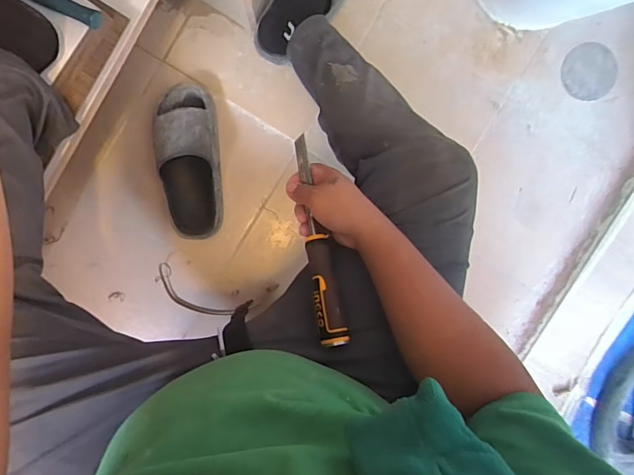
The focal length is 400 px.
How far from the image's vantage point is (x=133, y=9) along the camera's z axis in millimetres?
620

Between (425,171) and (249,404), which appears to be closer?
(249,404)

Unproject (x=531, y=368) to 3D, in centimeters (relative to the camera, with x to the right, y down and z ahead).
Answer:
(42.0, 25.7, 79.0)

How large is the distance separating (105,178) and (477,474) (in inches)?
30.86

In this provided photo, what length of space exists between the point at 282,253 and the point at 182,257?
0.195m

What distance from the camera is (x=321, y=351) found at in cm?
47.9

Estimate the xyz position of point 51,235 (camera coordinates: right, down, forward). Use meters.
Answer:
(-0.509, -0.003, 0.773)

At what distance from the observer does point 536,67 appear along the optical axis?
790 millimetres

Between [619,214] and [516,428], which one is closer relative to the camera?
[516,428]

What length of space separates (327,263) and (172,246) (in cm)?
42.9

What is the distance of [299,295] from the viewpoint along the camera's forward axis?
0.497 metres

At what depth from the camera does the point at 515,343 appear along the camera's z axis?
794 millimetres

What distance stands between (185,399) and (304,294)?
18.7 centimetres

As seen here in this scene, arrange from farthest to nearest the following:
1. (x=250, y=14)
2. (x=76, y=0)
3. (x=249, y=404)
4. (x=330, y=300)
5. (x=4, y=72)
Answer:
1. (x=250, y=14)
2. (x=76, y=0)
3. (x=4, y=72)
4. (x=330, y=300)
5. (x=249, y=404)

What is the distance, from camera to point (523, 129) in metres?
0.814

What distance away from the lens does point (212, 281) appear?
2.622ft

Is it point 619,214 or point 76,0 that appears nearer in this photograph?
point 76,0

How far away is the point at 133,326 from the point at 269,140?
1.470ft

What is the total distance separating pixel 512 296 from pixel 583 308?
12.7 cm

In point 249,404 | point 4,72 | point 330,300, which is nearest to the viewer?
point 249,404

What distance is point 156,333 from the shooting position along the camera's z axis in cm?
78.8

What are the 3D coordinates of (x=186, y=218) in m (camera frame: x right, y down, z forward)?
(-0.238, -0.035, 0.737)

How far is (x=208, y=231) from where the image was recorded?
75.0cm
